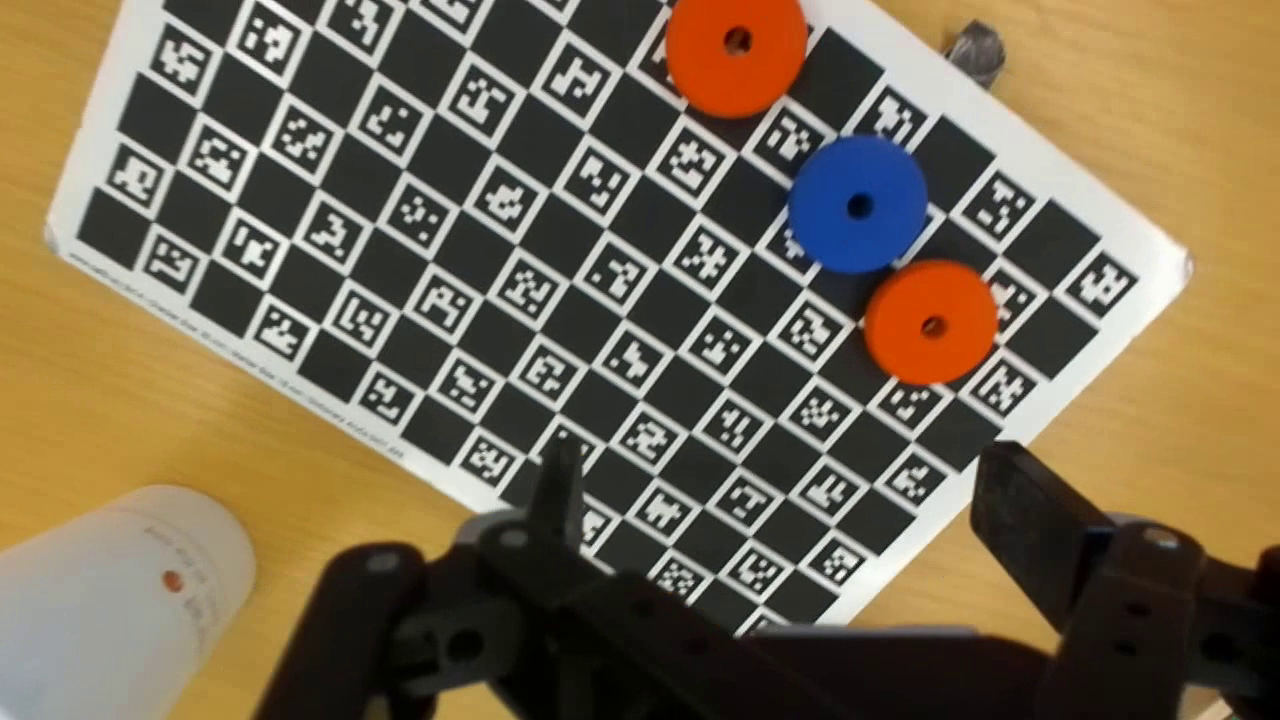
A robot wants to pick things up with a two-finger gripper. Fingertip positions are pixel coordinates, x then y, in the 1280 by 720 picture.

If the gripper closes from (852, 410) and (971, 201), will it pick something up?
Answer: Yes

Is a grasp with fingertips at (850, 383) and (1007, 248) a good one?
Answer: Yes

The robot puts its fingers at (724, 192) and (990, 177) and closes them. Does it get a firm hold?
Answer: Yes

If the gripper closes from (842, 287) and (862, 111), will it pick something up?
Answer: Yes

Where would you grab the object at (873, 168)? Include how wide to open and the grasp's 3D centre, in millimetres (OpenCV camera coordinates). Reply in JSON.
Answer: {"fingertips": [[790, 286], [925, 111]], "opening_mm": 60, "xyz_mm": [61, -46, 210]}

